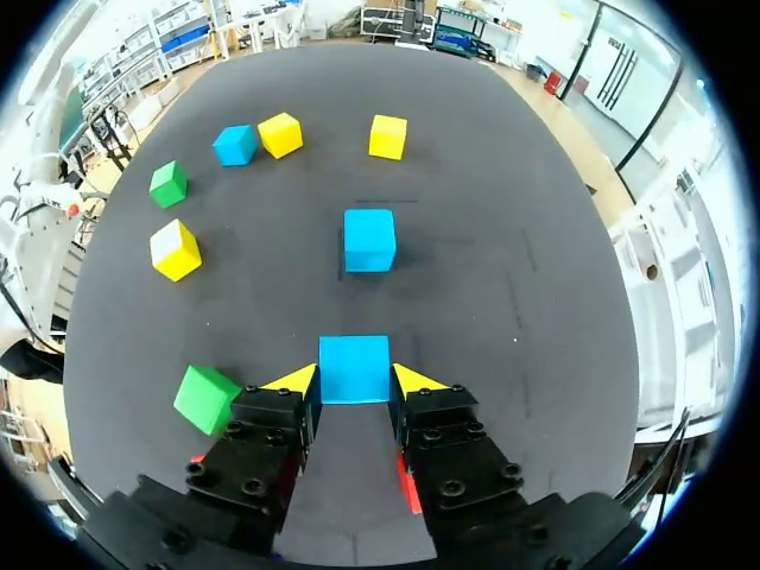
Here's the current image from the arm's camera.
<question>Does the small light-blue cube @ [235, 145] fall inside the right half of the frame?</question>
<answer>No.</answer>
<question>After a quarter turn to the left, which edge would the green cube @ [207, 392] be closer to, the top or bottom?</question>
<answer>Bottom.</answer>
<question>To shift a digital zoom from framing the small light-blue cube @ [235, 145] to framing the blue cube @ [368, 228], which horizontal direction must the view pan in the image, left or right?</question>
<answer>Right.</answer>
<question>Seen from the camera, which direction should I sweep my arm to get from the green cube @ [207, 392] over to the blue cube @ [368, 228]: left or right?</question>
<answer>Right.</answer>
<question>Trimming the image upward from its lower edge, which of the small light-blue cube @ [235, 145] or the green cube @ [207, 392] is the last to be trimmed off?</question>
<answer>The small light-blue cube.</answer>
